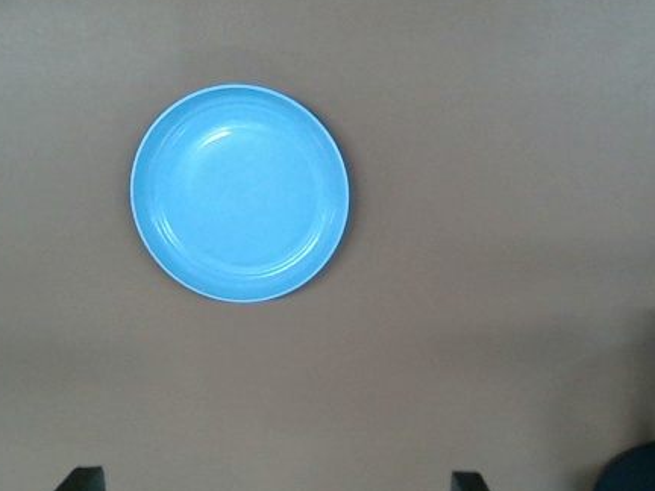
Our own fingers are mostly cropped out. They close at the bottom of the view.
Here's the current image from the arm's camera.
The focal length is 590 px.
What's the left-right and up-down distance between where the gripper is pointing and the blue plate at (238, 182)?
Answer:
left by 2.5 inches; up by 3.9 inches
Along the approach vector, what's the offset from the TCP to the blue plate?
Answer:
around 15.7 inches
